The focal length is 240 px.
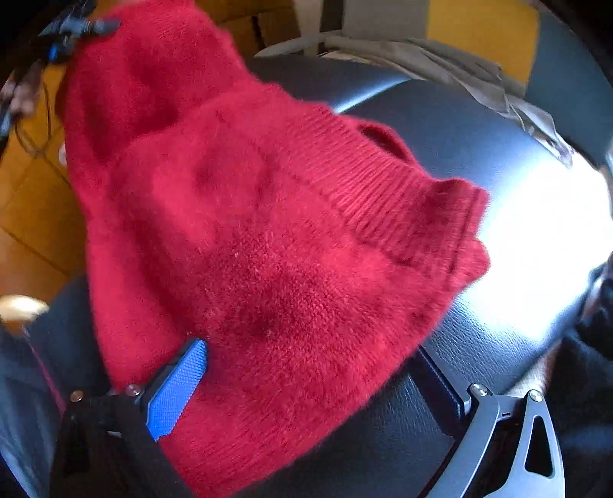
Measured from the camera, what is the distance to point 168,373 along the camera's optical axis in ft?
0.247

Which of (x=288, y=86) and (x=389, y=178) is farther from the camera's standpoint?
(x=288, y=86)

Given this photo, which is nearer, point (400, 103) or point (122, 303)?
point (122, 303)

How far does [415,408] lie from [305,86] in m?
0.410

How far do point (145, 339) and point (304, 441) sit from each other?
102 millimetres

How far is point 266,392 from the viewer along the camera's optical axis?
94mm

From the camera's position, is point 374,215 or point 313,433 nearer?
point 313,433

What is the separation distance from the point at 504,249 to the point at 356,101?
0.244 m

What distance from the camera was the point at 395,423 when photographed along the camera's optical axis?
0.325ft

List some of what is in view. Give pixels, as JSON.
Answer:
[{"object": "sweater", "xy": [267, 229]}]

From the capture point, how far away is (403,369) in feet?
0.370

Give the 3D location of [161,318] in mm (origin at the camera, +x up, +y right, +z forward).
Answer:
(-29, -83, 116)

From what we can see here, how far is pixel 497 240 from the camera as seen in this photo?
5.32 inches

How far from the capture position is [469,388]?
6.2 centimetres

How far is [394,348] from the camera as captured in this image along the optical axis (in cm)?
9.5

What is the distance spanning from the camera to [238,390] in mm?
97

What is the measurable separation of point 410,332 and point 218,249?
0.104 meters

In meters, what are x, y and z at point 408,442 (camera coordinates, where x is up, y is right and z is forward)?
(-0.094, 0.055, 0.092)
